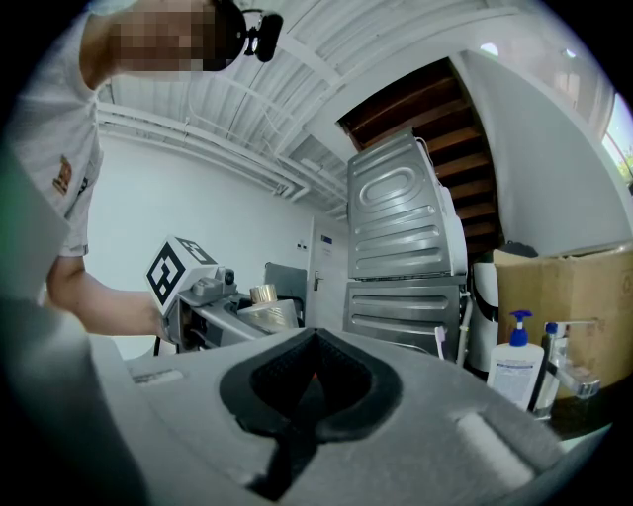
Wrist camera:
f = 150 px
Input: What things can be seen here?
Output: A person, a gripper device with a marker cube, stacked metal-backed appliances, a door, a pump bottle with a blue top, a toothbrush, a faucet and a cardboard box.
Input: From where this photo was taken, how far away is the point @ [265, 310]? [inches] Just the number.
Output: 5.8
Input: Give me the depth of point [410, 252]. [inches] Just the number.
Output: 22.2
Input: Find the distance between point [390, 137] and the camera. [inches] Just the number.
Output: 29.1
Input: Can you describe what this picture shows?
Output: A fisheye view from a gripper shows a person in a white shirt at left with a second gripper device bearing a black-and-white marker cube, in a white room with stacked metal-backed appliances and a counter with bottles at right.
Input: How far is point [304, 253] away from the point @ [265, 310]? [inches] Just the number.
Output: 92.9
